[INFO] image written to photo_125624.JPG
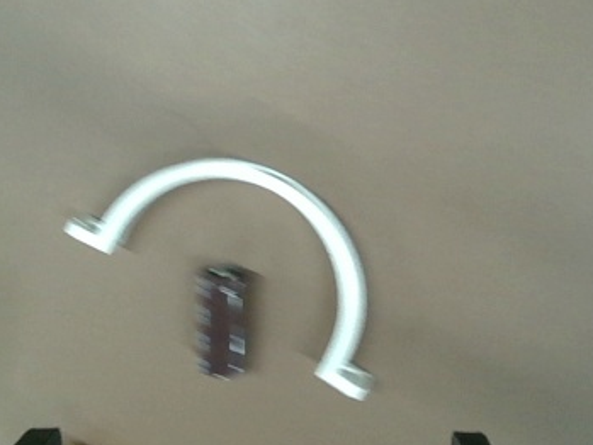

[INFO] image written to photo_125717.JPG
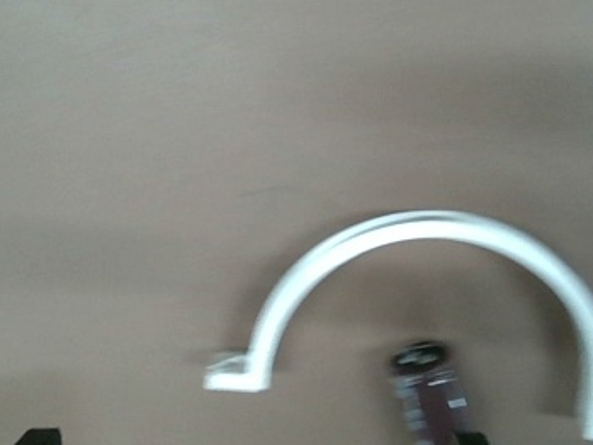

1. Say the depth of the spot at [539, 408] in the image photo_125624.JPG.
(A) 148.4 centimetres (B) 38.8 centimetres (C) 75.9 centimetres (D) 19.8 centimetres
B
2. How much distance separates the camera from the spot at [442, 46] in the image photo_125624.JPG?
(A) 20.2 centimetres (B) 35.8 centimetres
B
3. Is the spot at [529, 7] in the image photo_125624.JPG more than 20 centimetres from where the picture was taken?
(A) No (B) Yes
B
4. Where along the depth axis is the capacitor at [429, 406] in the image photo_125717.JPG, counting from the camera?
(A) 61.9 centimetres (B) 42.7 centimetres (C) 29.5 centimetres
C
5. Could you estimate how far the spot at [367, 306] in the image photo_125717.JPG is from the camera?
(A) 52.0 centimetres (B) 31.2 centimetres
B
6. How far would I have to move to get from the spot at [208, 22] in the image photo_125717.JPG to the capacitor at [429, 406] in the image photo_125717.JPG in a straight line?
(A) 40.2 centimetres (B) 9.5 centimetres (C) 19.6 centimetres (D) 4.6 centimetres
C
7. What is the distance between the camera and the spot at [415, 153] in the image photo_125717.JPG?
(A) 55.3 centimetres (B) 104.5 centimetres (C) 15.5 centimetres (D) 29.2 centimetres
D
